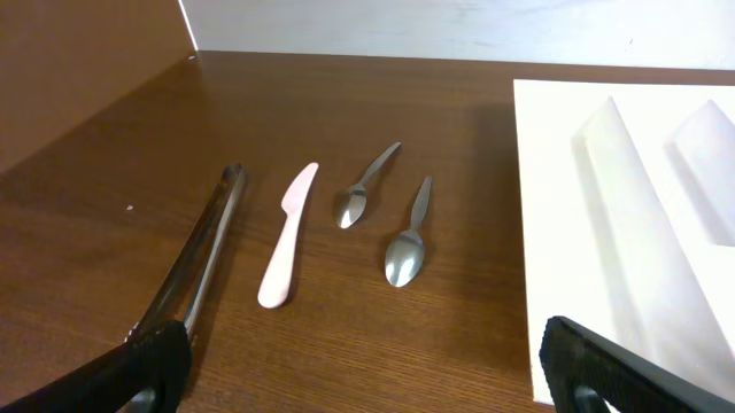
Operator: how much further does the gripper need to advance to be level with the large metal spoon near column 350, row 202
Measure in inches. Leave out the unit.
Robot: 8.8
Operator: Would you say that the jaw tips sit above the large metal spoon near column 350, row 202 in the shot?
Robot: No
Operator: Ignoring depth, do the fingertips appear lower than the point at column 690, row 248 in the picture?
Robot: Yes
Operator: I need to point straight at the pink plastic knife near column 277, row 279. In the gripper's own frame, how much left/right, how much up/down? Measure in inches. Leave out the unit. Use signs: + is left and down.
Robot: 2.7, 3.8
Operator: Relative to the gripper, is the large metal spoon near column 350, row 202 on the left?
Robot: Yes
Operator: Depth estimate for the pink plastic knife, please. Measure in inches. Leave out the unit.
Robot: 10.9
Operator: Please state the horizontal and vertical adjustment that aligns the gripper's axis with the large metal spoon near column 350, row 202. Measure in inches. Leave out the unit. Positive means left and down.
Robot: 0.6, 2.6
